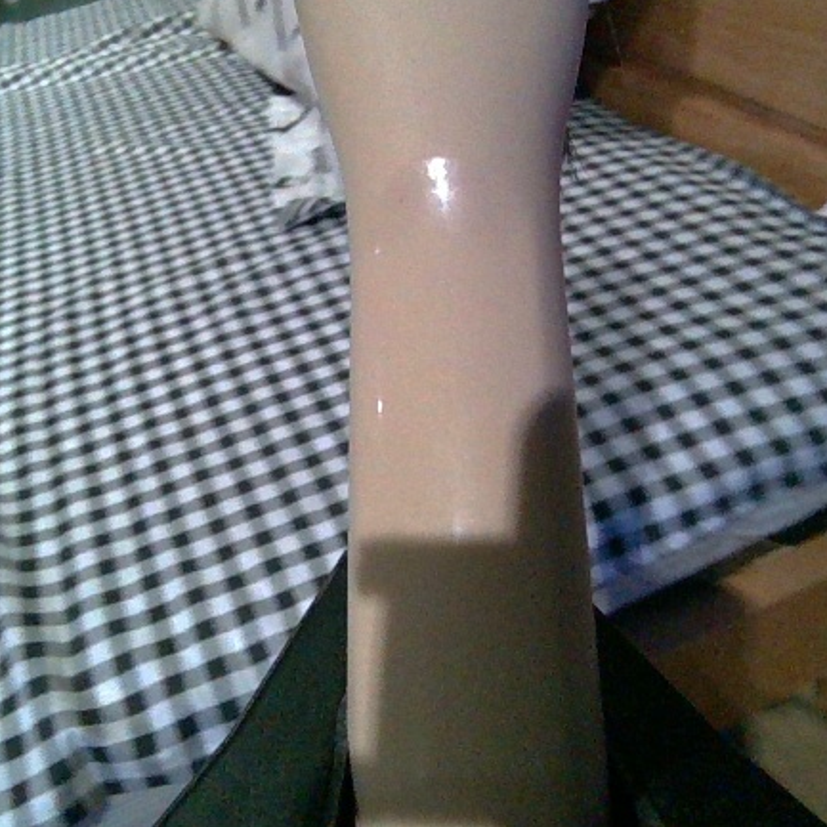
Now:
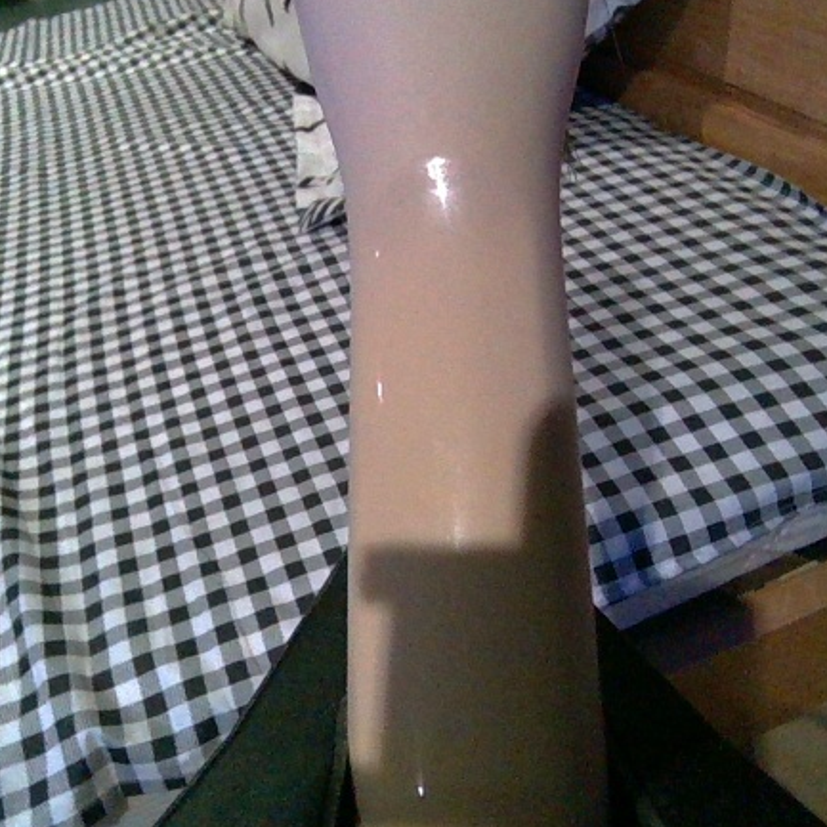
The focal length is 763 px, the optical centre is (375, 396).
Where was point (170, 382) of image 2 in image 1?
[149, 384]
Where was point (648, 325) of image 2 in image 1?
[621, 317]
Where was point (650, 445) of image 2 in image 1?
[622, 435]
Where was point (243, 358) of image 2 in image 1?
[221, 358]
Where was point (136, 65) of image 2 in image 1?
[112, 69]
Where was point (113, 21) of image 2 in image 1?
[88, 25]
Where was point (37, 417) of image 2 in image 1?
[14, 421]
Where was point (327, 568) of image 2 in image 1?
[306, 563]
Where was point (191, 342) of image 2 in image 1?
[170, 343]
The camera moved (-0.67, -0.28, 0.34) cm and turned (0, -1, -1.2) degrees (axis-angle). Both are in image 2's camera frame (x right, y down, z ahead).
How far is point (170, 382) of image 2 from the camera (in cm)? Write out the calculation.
Match in image 1: (149, 384)
Lens distortion: small
With the camera's turn undone = (149, 384) rotated by (0, 1, 1.2) degrees = (164, 379)
Shift in x = 164 - 170 = -6 px, too small to triangulate
Depth ≈ 53.1 cm
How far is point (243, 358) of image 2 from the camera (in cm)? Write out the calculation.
Match in image 1: (221, 358)
Lens distortion: small
With the camera's turn undone = (221, 358) rotated by (0, 1, 1.2) degrees = (236, 355)
Shift in x = 236 - 243 = -7 px, too small to triangulate
Depth ≈ 53.9 cm
